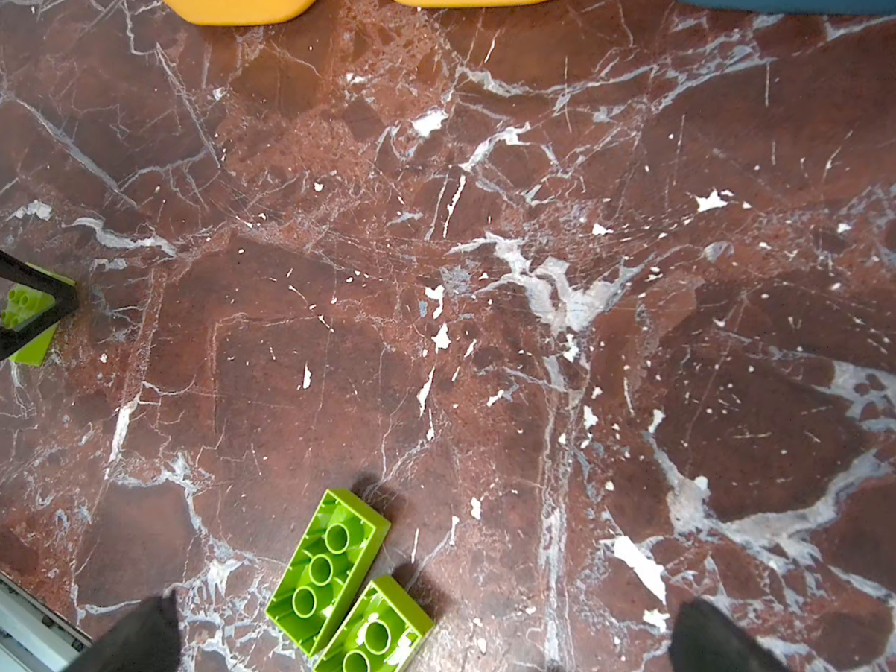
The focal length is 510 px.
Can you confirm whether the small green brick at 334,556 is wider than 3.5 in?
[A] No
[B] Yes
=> A
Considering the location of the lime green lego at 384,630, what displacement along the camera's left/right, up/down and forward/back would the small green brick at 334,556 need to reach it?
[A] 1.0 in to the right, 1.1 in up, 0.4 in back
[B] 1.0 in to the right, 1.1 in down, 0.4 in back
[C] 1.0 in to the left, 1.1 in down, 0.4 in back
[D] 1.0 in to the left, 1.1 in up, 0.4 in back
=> B
